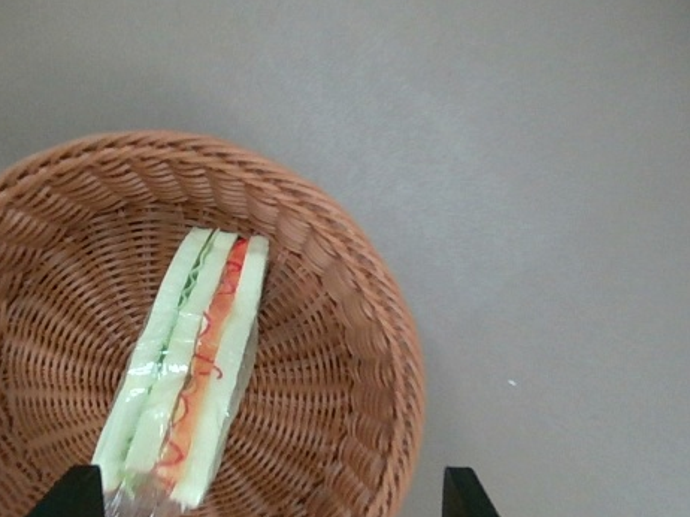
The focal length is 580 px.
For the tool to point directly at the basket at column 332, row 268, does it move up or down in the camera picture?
up
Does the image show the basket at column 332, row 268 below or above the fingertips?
above
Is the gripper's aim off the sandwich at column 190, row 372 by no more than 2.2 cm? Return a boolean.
false
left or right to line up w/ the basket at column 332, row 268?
right
